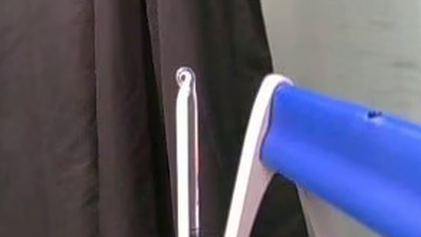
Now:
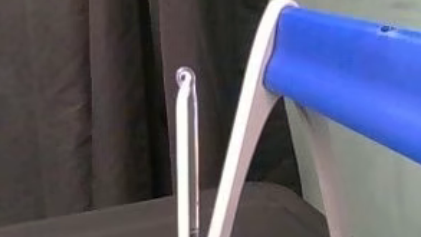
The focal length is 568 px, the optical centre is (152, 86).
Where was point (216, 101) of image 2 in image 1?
[217, 162]
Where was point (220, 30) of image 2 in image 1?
[224, 90]
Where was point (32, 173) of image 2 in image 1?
[40, 230]
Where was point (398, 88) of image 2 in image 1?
[385, 175]
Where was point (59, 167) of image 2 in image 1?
[67, 224]
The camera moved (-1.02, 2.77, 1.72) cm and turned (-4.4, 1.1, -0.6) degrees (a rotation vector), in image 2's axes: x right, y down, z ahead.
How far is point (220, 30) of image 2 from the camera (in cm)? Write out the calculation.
Match in image 1: (224, 90)
Lens distortion: small
Without the rotation = (224, 90) rotated by (4.4, -1.1, 0.6) degrees = (213, 47)
Shift in y = 47 − 30 = 17 px
Pixels from centre = 47 − 86 = -39 px
Depth = (focal length × move down − pixels from centre × move ahead) / shift = (568 × 2.77 − (-39) × 1.72) / 17 = (1573.36 − (-67.08)) / 17 = 1640.44 / 17 = 96.5 cm
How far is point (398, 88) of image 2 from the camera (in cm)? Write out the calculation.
Match in image 1: (385, 175)
Lens distortion: small
Without the rotation = (385, 175) rotated by (4.4, -1.1, 0.6) degrees = (370, 133)
Shift in y = 133 − 88 = 45 px
Pixels from centre = 133 − 86 = 47 px
Depth = (focal length × move down − pixels from centre × move ahead) / shift = (568 × 2.77 − 47 × 1.72) / 45 = (1573.36 − 80.84) / 45 = 1492.52 / 45 = 33.2 cm
